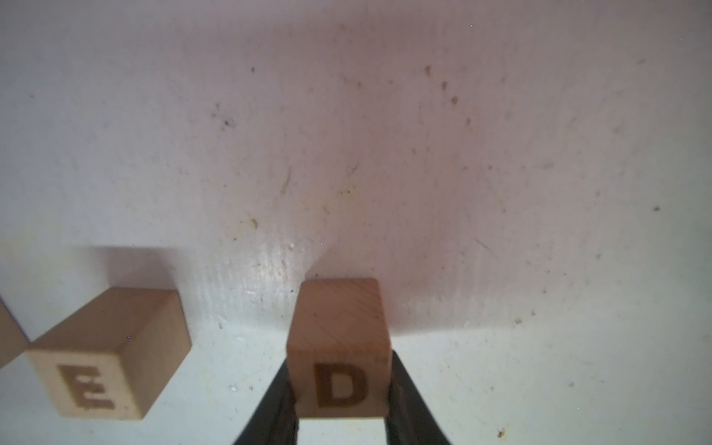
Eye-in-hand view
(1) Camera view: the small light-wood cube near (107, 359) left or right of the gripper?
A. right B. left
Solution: B. left
